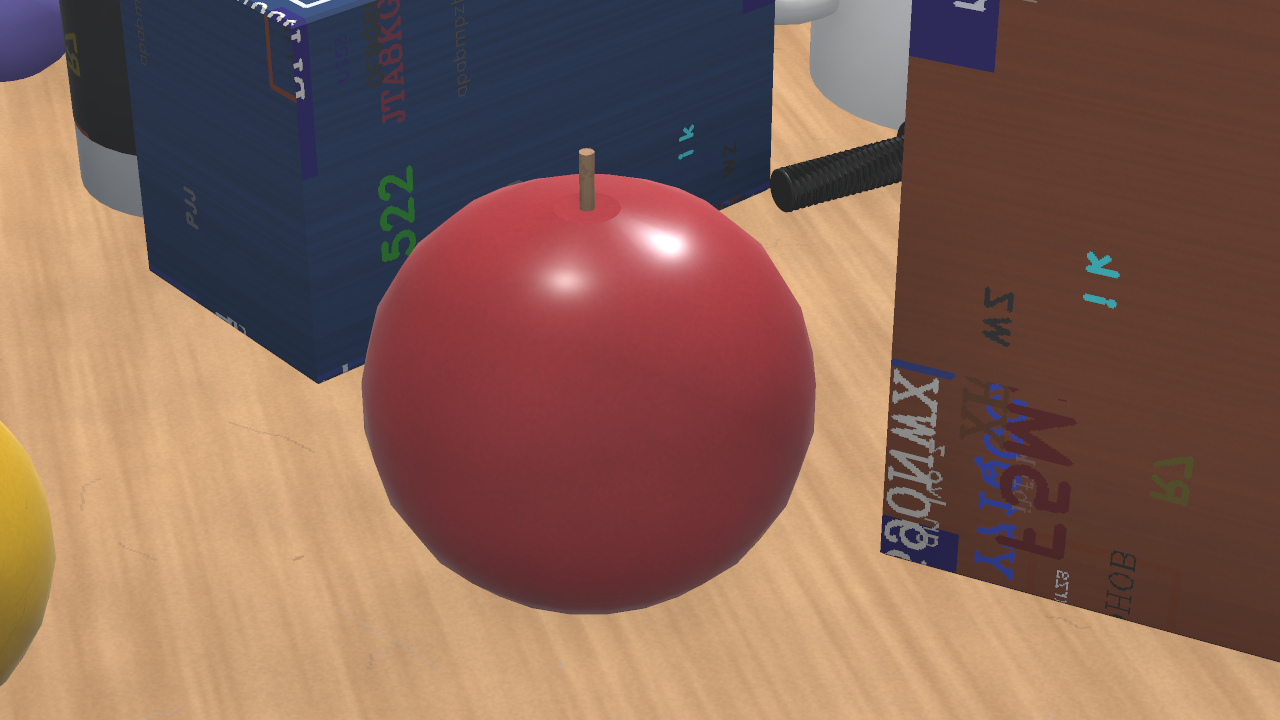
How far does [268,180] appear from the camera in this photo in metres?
0.504

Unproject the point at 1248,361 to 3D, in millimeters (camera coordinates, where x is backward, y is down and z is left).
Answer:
(-419, 0, -96)

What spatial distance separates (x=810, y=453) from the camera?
499 millimetres

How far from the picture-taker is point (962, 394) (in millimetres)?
447

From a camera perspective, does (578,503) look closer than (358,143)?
Yes

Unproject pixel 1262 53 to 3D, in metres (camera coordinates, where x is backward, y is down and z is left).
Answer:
(-0.394, -0.045, -0.092)

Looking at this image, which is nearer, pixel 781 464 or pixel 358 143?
pixel 781 464

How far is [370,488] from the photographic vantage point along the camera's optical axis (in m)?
0.489

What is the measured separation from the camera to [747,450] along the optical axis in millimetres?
425

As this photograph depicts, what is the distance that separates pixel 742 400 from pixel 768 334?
0.013 meters

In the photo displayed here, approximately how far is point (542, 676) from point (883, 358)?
0.392 ft

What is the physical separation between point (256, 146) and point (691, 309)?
0.120 metres

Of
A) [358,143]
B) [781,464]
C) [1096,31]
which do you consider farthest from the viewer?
[358,143]

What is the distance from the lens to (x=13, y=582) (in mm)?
409

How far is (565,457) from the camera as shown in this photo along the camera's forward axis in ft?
1.360

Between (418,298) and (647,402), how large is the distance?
4.3cm

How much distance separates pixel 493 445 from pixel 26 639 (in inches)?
3.13

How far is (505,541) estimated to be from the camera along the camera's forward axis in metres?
0.424

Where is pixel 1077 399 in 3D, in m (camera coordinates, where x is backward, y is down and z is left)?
(-0.437, 0.006, -0.072)

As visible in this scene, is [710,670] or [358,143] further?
[358,143]

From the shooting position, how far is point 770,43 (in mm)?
568

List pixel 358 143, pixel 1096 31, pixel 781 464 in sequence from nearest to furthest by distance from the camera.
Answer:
1. pixel 1096 31
2. pixel 781 464
3. pixel 358 143

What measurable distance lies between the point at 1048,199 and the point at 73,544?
0.599 ft
